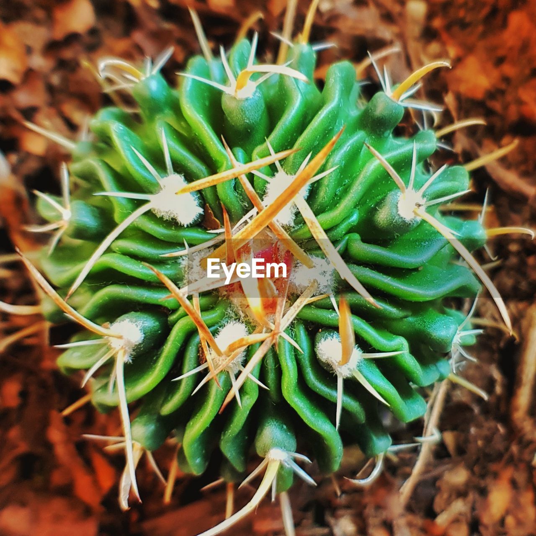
Between the cactus crown and the point at 510,362, the one more in the foreground is the cactus crown.
Between the point at 453,397 and the white woolly areole at pixel 228,340, the one more in the foreground is the white woolly areole at pixel 228,340.
The image puts the point at 155,404 at a depth of 0.109 meters.
The point at 478,238 has a depth from the camera of 0.112 meters.
In the real scene, the white woolly areole at pixel 228,340 and the cactus crown at pixel 262,208 are separated by 0.018 meters, point to point.
The actual distance between the point at 478,238 and the point at 510,362 is close to 0.033 meters.
The point at 155,404 and the point at 453,397 sit about 0.055 meters from each other.
